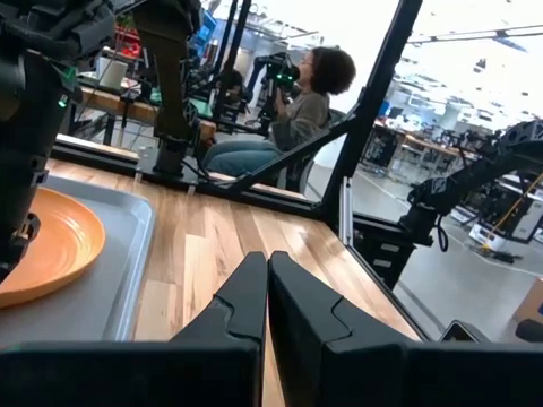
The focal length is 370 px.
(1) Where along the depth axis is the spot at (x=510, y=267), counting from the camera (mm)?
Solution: It's roughly 4502mm from the lens.
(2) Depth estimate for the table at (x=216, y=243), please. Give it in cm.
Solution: It's roughly 56.5cm from the lens.
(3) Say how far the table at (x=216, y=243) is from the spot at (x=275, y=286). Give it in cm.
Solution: Roughly 48.8cm in a straight line.
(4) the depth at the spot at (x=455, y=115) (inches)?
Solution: Depth: 203.2in.
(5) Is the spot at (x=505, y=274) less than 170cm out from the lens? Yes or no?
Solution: No.
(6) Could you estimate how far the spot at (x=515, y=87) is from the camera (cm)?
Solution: Maybe 482.6cm.
